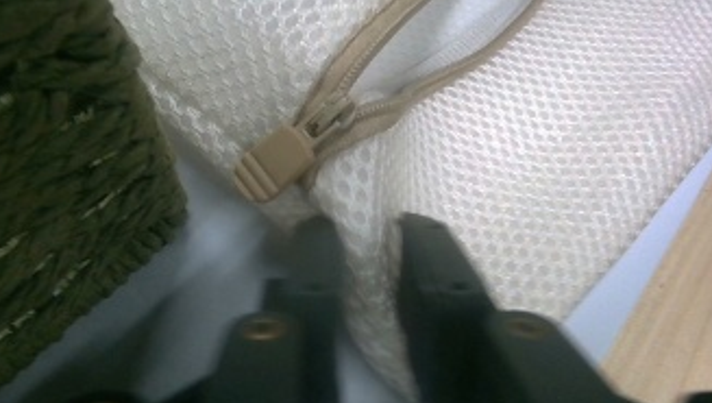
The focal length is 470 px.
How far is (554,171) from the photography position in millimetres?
135

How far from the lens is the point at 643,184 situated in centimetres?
13.9

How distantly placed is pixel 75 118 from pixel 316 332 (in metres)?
0.045

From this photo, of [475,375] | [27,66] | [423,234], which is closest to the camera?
[27,66]

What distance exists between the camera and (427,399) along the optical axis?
7.7 centimetres

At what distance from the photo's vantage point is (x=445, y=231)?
0.307 ft

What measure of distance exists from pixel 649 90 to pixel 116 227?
0.542 feet

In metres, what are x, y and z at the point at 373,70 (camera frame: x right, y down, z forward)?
(0.004, -0.030, 0.110)

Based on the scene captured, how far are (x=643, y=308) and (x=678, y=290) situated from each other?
1.6 cm

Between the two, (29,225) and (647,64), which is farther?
(647,64)

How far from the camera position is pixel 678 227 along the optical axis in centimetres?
16.5

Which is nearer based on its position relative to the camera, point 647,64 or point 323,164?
point 323,164

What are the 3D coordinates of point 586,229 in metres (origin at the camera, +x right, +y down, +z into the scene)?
(0.059, 0.007, 0.126)

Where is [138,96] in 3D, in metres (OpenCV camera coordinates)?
(-0.032, -0.015, 0.068)

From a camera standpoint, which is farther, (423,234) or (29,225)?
(423,234)

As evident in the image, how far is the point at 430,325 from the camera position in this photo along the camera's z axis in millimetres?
73

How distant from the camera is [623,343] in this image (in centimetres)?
14.3

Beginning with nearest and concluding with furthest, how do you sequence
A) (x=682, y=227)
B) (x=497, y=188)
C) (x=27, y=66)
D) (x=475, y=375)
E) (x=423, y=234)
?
(x=27, y=66) < (x=475, y=375) < (x=423, y=234) < (x=497, y=188) < (x=682, y=227)

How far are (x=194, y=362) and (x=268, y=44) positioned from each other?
7.0 centimetres

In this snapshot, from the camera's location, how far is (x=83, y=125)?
6.3cm

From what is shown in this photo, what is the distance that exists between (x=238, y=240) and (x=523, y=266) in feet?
0.222

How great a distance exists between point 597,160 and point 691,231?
0.184 feet

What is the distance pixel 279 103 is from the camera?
0.314 ft
